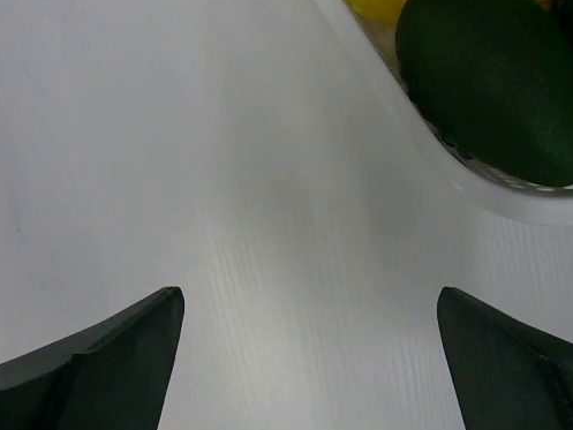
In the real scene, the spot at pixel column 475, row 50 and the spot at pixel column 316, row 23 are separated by 0.13 meters, point to point.
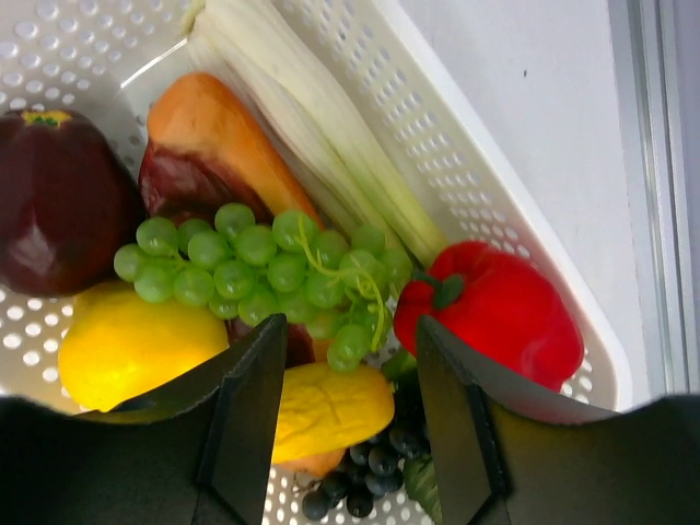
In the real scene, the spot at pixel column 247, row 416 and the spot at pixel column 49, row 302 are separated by 0.19 meters, point to point.
